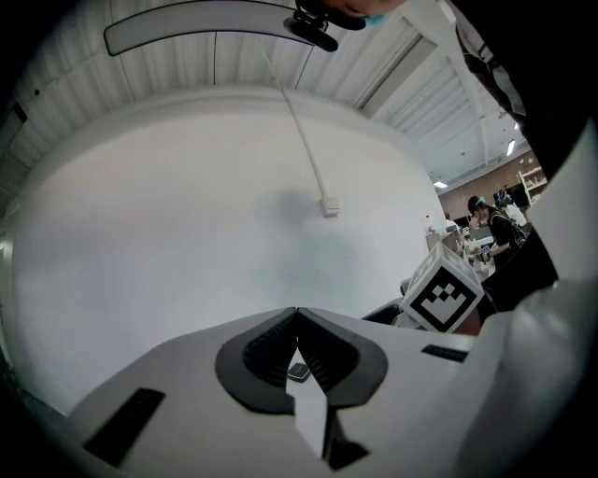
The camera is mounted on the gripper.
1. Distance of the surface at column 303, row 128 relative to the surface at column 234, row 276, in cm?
97.0
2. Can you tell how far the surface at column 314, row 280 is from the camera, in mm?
587
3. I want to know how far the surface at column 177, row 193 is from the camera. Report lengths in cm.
48.0
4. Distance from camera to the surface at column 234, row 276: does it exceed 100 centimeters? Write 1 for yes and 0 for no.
0
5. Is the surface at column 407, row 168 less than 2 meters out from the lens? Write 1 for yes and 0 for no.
1
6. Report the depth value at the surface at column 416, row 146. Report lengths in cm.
188.2
